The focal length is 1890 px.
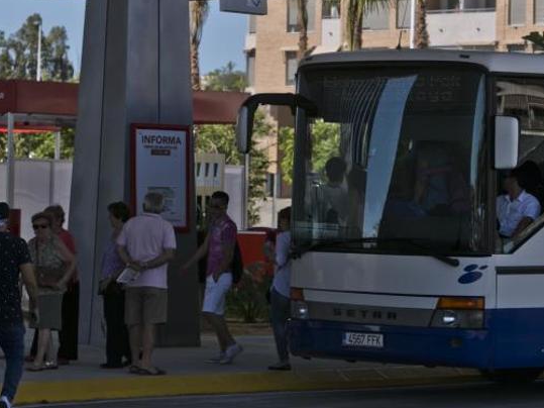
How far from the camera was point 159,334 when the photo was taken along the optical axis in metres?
21.1

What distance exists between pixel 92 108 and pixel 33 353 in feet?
11.6

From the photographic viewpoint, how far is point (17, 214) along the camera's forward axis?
2736 cm

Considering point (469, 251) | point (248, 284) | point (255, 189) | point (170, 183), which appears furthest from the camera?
point (255, 189)

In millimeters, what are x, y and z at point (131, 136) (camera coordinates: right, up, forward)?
(-1523, 729, 20554)

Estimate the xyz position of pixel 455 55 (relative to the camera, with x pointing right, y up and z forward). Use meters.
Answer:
(1.55, 1.26, 15.91)

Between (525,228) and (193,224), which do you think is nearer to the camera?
(525,228)

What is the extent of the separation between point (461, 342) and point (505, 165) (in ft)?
4.99

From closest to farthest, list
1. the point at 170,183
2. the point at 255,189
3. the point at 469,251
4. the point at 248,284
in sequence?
the point at 469,251
the point at 170,183
the point at 248,284
the point at 255,189

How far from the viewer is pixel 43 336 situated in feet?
60.1

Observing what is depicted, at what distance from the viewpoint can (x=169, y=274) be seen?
20.9 meters

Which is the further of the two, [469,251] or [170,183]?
[170,183]

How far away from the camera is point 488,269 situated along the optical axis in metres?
15.6

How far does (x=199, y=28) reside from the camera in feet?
212

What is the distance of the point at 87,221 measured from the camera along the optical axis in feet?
70.2

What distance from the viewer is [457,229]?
51.5 ft

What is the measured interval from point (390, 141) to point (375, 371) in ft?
12.9

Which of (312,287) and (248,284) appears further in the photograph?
(248,284)

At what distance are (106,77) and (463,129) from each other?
6549 millimetres

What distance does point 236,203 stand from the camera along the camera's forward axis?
32374 millimetres

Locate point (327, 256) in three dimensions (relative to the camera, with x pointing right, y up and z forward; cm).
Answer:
(48, -45, 1638)

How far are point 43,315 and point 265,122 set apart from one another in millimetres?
61341

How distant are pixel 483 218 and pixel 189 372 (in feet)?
13.3
